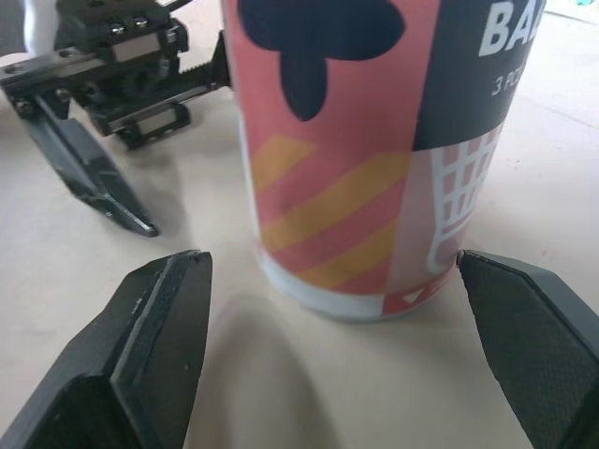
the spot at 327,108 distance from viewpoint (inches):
2.6
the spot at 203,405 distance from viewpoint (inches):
3.7
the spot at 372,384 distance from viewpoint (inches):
3.8
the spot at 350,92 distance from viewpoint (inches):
2.5
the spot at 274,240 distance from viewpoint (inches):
4.0
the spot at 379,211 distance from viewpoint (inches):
3.2
